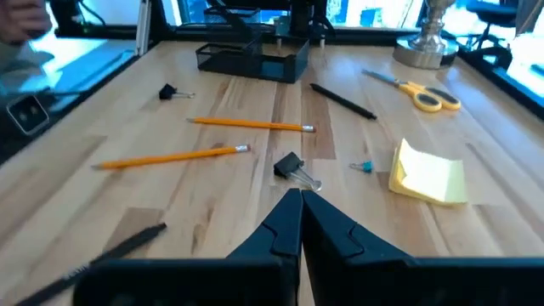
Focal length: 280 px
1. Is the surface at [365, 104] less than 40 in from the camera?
yes
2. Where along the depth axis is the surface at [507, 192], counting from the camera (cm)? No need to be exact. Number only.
30
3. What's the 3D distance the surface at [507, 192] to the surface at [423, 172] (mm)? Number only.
90
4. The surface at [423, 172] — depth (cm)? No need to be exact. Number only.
31
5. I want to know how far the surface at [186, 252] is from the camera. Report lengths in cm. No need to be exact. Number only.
24
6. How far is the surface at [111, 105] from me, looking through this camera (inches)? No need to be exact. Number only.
17
